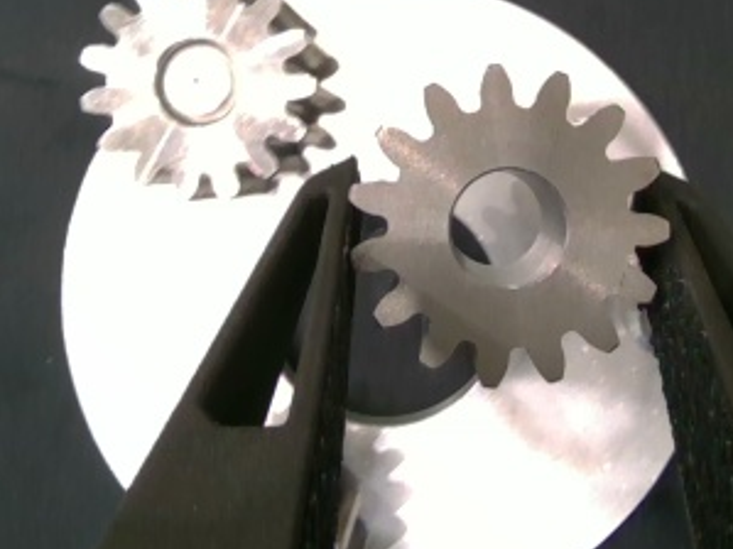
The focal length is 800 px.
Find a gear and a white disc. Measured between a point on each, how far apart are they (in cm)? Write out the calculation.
Gear: pixel (508, 305), depth ≈ 10.3 cm
White disc: pixel (503, 481), depth ≈ 16.6 cm
Gap across the image ≈ 4.4 cm
Depth gap = 16.6 - 10.3 = 6.3 cm
Straight-line distance = √(gap across the image² + depth gap²) = √(4.4² + 6.3²) = 7.7 cm
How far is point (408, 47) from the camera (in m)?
0.161
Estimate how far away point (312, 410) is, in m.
0.078
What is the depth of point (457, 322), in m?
0.103
